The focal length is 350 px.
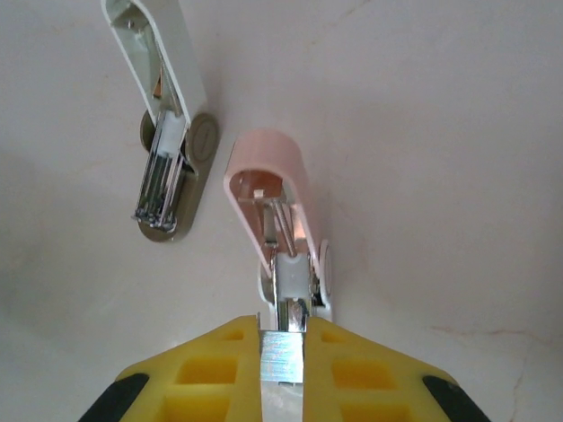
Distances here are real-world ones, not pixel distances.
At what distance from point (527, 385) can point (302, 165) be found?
0.404 feet

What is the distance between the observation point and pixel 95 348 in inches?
7.22

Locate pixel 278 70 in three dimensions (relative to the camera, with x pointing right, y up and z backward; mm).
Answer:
(-1, 68, -170)

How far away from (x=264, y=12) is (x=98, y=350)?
7.62 inches

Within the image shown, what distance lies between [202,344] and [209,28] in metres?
0.164

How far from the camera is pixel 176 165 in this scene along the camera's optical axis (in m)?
0.158

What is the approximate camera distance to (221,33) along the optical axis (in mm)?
180

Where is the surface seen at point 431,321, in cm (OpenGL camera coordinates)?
(6.2, -4.6, -14.5)

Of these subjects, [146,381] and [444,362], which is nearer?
[146,381]

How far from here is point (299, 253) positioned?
5.37 inches

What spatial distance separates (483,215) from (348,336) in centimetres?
9.6

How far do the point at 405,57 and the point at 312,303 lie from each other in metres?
0.114

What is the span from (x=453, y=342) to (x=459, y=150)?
0.260 feet

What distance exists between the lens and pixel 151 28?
123mm

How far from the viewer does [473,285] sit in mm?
142

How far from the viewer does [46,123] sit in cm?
20.4

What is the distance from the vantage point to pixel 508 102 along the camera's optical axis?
0.144 meters

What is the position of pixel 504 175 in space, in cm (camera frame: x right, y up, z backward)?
(9.1, 1.4, -14.3)

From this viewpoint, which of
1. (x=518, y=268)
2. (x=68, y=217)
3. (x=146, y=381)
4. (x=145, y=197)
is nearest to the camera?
(x=146, y=381)

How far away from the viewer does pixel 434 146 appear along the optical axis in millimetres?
150

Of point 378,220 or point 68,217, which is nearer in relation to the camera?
point 378,220

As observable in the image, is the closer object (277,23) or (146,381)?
(146,381)

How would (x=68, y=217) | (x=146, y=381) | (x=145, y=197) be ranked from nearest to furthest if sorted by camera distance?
(x=146, y=381) → (x=145, y=197) → (x=68, y=217)
